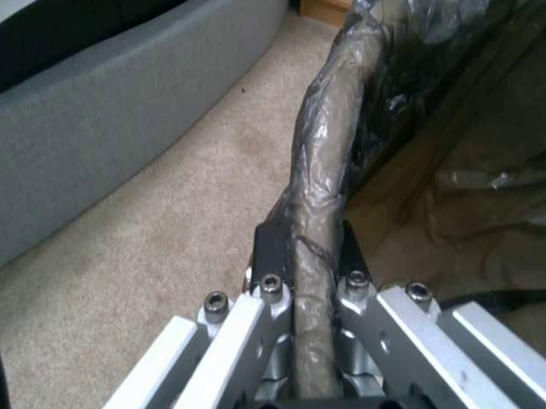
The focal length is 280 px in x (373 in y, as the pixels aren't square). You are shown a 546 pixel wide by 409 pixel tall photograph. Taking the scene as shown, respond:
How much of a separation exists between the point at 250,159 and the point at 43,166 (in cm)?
36.1

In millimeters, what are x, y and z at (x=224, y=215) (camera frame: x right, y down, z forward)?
(-93, 15, 543)

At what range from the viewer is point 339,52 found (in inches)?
5.49

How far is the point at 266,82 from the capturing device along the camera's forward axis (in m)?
0.795

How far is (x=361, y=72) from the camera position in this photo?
134 mm

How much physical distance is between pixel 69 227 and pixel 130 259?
0.399ft

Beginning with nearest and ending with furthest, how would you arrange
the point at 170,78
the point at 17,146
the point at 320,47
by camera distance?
the point at 17,146 < the point at 170,78 < the point at 320,47

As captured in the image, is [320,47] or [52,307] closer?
[52,307]

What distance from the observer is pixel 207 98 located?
666 mm

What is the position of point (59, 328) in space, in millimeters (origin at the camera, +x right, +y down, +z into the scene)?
(-308, 134, 405)

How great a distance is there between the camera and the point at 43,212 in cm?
43.9

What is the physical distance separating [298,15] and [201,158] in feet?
2.226

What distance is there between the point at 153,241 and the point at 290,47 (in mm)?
656

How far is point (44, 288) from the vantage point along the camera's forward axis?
1.415 feet

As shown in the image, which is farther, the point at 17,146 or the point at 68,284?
the point at 68,284

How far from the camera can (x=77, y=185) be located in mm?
466

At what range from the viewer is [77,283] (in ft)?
1.459

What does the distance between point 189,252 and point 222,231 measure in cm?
6.5

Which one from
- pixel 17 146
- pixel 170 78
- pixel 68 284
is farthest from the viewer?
pixel 170 78

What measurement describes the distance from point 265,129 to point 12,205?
1.554ft

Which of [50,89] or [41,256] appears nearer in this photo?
[50,89]

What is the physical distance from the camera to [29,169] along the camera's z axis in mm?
393

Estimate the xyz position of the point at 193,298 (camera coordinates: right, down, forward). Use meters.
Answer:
(-0.126, 0.113, 0.453)
